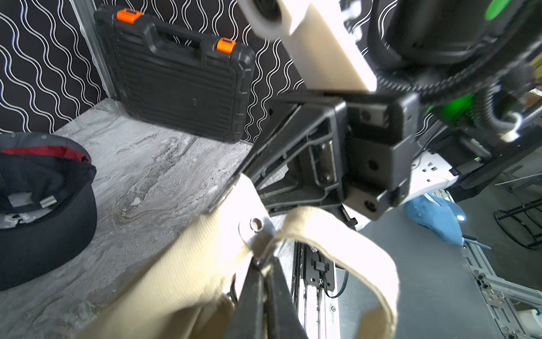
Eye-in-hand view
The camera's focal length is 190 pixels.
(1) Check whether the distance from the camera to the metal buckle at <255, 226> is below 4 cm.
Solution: No.
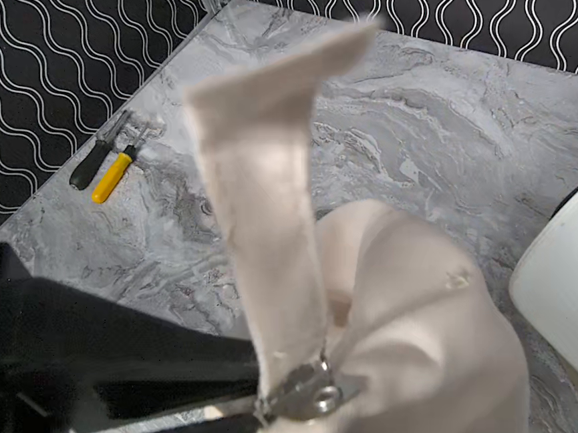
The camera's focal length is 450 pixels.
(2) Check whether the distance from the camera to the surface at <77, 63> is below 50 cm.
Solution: No.
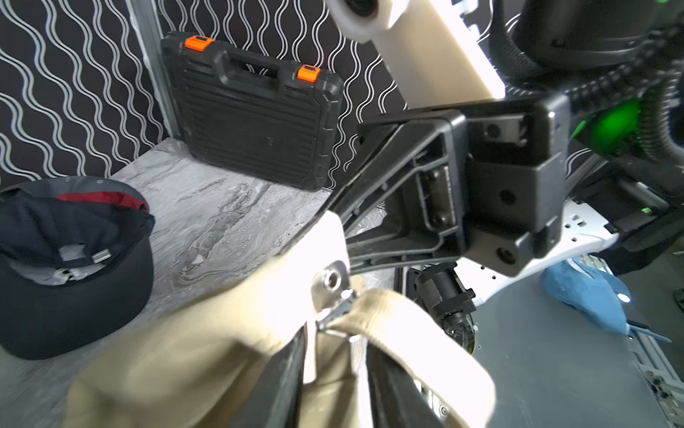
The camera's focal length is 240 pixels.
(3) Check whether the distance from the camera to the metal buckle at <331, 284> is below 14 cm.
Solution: Yes.
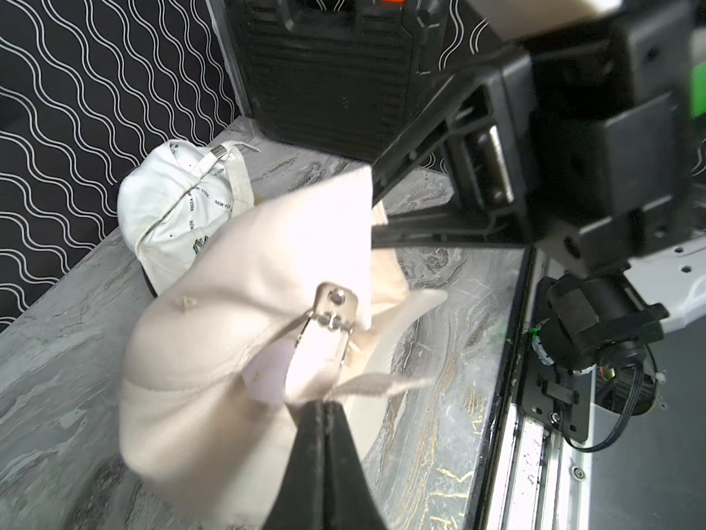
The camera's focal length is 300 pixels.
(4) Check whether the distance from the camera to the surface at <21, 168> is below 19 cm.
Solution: No.
